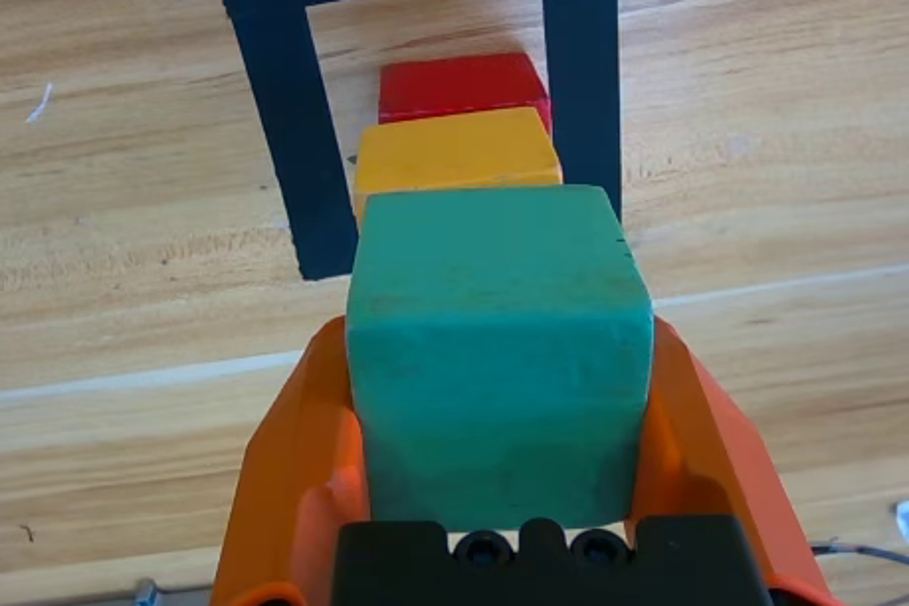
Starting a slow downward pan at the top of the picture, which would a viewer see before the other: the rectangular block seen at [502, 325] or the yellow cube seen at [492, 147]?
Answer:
the yellow cube
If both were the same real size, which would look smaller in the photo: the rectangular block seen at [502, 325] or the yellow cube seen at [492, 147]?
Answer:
the yellow cube
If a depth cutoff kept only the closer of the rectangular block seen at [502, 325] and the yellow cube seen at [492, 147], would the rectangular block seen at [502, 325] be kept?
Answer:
yes
